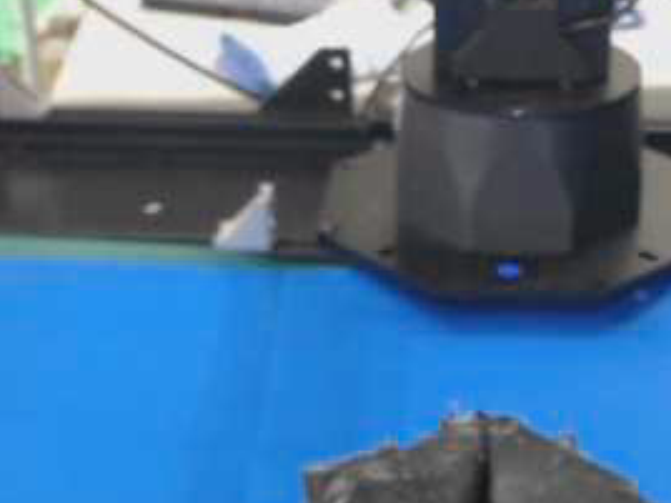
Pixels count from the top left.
> quick q: pixel (657, 171) under 40 cm from the cam?
No.
> Taking depth into account, what's the distance between pixel (659, 324) and pixel (329, 284) in cm? Answer in a sentence.
My estimate is 16.6 cm.
> please estimate depth for pixel (659, 324)
(Unit: cm) Answer in a sentence.
It's 77.7 cm away.
